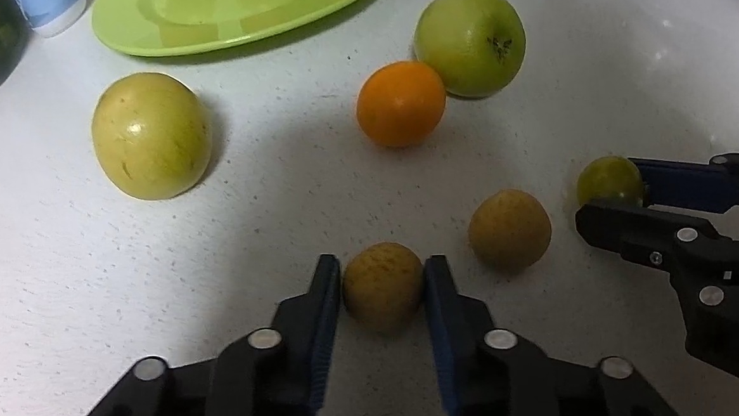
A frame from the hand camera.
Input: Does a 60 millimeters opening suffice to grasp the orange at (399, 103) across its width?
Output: Yes.
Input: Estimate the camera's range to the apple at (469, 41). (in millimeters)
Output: Roughly 147 millimeters.
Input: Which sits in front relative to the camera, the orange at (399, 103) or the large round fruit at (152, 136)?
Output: The large round fruit.
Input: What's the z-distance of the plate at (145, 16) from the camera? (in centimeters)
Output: Roughly 20.6 centimeters.
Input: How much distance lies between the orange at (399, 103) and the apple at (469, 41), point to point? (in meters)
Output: Roughly 0.039 meters.
